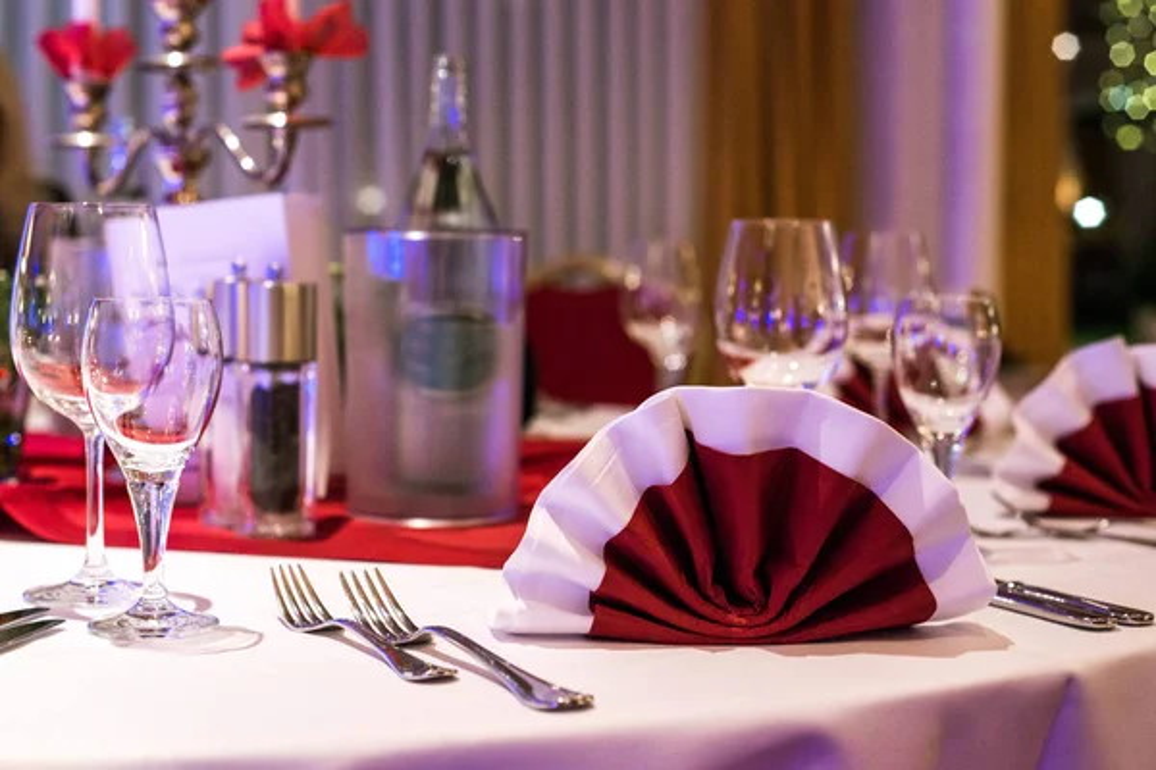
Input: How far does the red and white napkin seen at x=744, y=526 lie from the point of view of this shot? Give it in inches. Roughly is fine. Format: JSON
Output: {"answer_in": 43}
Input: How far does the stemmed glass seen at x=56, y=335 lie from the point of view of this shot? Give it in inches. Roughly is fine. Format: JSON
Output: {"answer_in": 46}
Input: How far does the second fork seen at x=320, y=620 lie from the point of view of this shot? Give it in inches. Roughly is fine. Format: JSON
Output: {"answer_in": 43}
